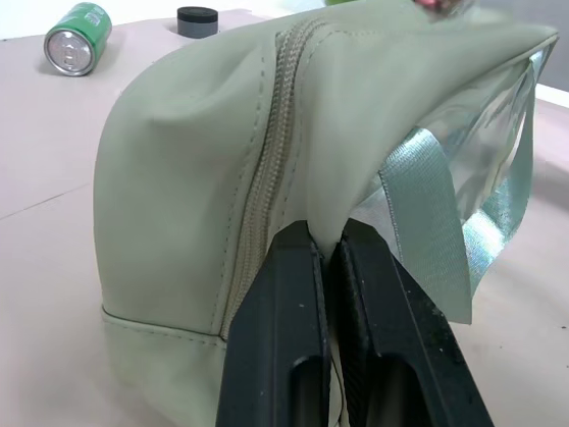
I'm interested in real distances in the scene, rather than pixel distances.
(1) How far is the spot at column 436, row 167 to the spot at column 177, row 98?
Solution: Around 7.2 cm
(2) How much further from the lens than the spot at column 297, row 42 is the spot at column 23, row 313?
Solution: Around 10.5 cm
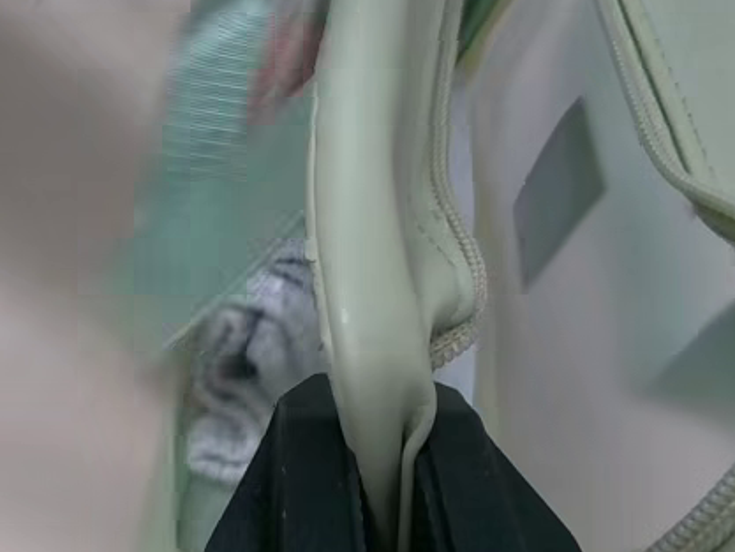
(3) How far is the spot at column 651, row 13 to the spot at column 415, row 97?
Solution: Around 5.4 cm
